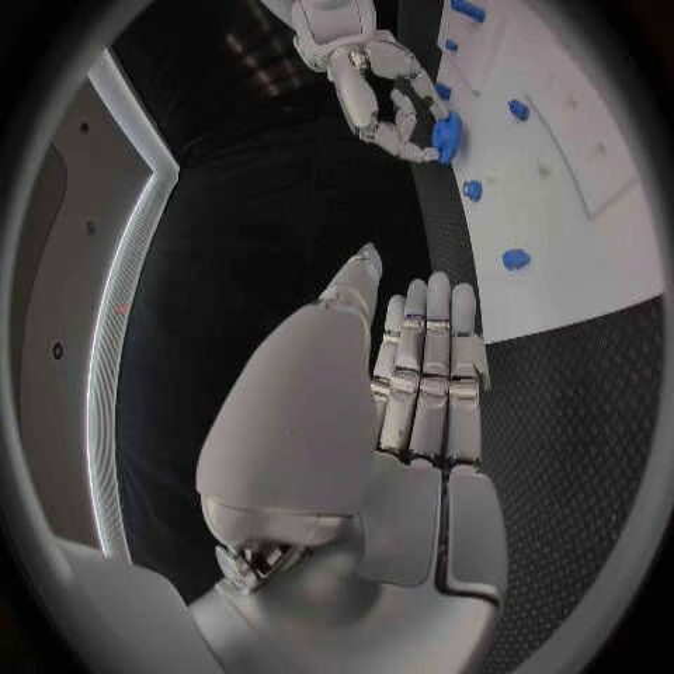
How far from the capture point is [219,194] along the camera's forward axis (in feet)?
3.45

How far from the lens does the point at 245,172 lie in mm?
1056
